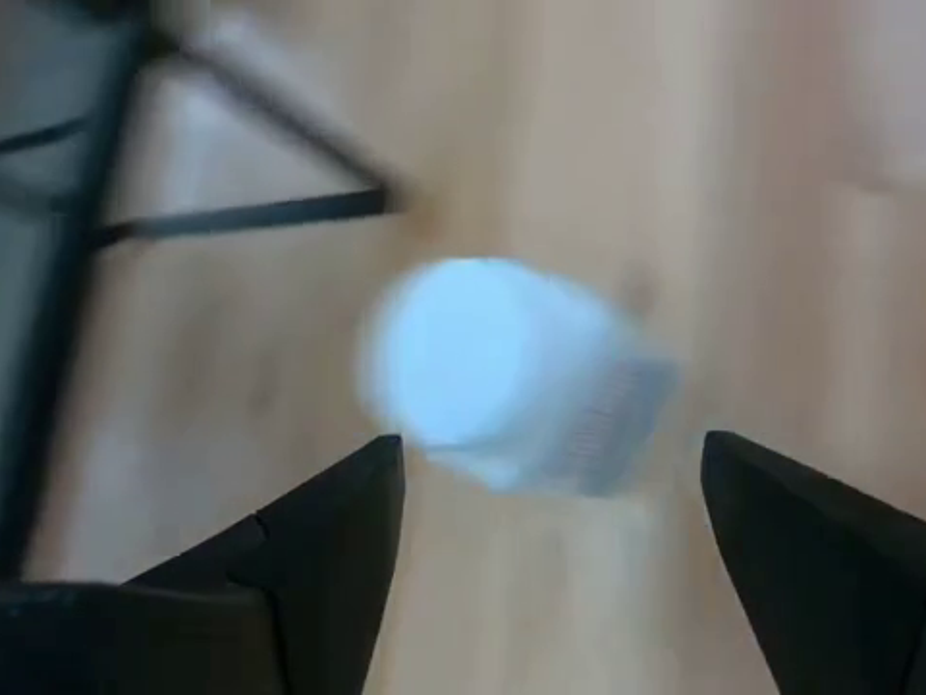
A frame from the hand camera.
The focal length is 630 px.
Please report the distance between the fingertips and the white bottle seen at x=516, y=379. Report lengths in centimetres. My estimate: 1.6 centimetres.
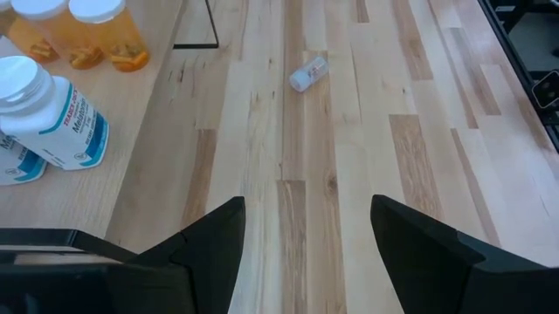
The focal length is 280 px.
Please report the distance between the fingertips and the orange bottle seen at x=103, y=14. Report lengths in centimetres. My estimate: 25.1 centimetres.
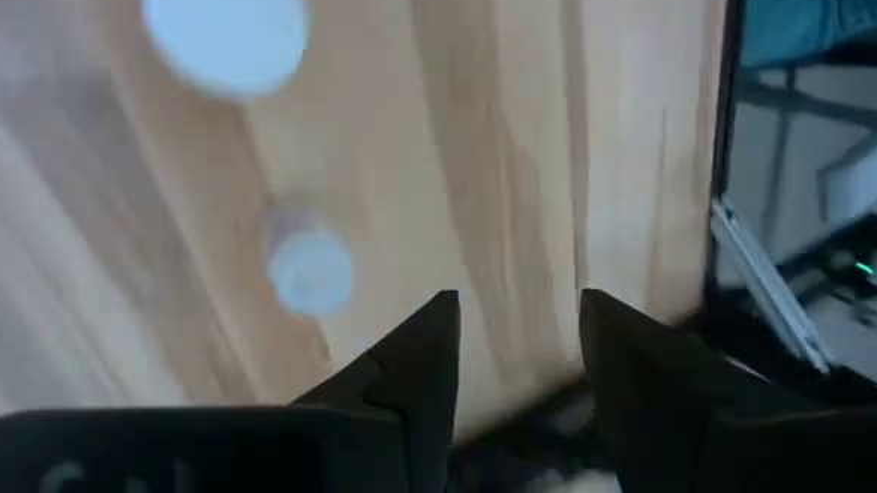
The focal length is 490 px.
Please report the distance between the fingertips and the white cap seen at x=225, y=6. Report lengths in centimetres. My estimate: 12.8 centimetres.
